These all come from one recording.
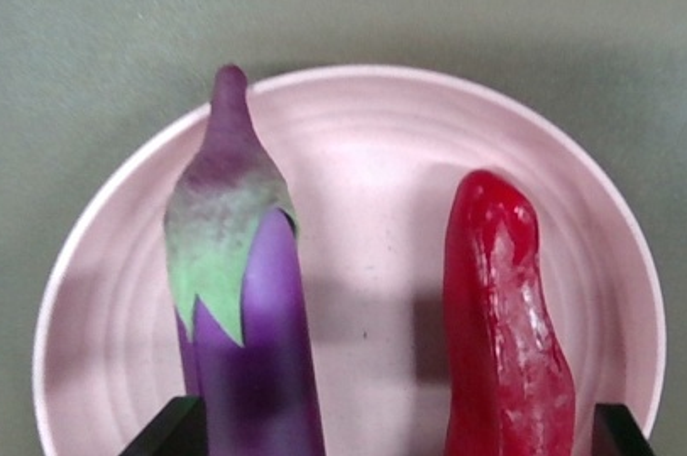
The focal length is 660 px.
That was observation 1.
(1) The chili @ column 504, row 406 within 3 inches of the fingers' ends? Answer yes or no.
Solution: yes
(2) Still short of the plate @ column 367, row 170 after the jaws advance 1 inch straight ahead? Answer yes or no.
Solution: yes
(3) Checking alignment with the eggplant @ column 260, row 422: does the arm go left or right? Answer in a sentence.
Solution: Relative to my fingers, the eggplant @ column 260, row 422 is on my left.
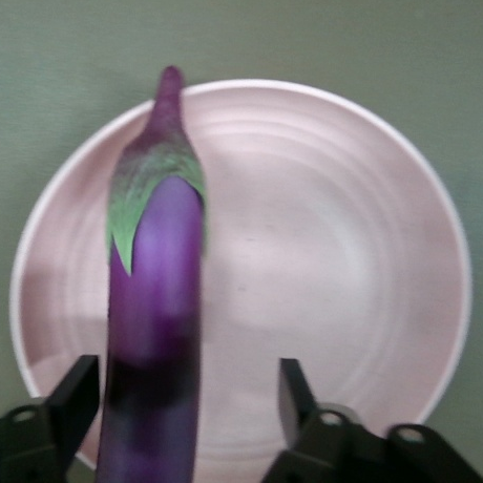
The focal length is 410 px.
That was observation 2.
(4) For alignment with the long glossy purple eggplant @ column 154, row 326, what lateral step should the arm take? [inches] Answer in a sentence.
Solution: The left-right offset of the long glossy purple eggplant @ column 154, row 326 with respect to the end effector is 0.4 inches to the left.
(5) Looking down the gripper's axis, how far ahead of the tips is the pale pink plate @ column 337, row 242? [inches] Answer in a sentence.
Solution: Only counting the approach direction, the pale pink plate @ column 337, row 242 is forward of the fingertip plane by 1.2 inches.
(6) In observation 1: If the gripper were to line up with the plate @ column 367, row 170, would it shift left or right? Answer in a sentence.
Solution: To bring the tool in line with the plate @ column 367, row 170, nudge it left.
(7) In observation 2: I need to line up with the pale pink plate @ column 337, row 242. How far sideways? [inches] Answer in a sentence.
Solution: The lateral move that lines the hand up with the pale pink plate @ column 337, row 242 is 2.7 inches to the right.
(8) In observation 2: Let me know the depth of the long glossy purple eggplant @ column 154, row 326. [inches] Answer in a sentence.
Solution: The camera depth at the long glossy purple eggplant @ column 154, row 326 is 5.2 inches.
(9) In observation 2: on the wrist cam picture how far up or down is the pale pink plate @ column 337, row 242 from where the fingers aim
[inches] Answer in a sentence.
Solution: In the eye-in-hand camera, the up/down gap between the gripper's aim and the pale pink plate @ column 337, row 242 is 2.2 inches up.
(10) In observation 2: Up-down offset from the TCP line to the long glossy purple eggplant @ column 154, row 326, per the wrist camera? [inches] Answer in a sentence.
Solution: The TCP, moving up or down in the tool frame to center on the long glossy purple eggplant @ column 154, row 326, needs to go 1.4 inches up.
